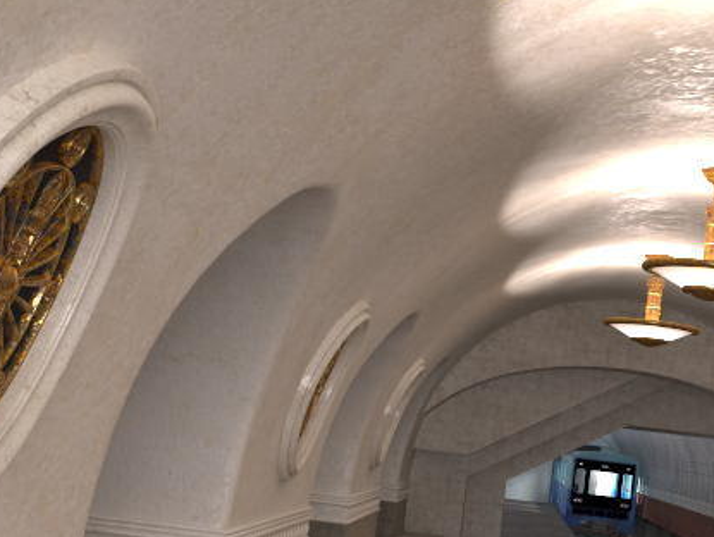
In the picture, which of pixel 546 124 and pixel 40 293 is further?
pixel 546 124

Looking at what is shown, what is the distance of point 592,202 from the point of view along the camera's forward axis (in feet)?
39.5

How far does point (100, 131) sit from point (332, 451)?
10.3m

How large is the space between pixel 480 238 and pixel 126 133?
774 cm

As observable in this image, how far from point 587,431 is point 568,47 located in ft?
53.1

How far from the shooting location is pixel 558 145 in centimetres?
929

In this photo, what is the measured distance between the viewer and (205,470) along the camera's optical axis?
8040 millimetres

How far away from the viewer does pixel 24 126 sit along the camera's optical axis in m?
3.35

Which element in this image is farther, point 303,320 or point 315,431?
point 315,431

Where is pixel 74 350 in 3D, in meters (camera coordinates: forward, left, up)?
(4.28, 0.78, -0.23)

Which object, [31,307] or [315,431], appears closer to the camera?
[31,307]

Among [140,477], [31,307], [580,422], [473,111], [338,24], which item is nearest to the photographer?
[31,307]

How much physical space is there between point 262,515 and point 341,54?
451cm

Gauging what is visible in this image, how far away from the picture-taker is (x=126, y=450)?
8.09 metres

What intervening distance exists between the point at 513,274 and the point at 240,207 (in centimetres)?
961

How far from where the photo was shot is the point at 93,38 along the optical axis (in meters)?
3.55

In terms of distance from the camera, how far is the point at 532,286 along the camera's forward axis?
55.7 feet

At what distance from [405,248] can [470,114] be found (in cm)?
222

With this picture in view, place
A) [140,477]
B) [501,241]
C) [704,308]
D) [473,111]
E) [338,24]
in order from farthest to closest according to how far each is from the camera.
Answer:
[704,308] > [501,241] > [140,477] > [473,111] > [338,24]

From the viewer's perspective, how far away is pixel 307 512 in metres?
11.1

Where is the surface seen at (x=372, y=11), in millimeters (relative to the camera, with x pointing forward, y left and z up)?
(5078, -54, 843)

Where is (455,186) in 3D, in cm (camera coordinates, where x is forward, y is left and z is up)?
(888, -57, 47)

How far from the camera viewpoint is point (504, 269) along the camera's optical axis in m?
14.2
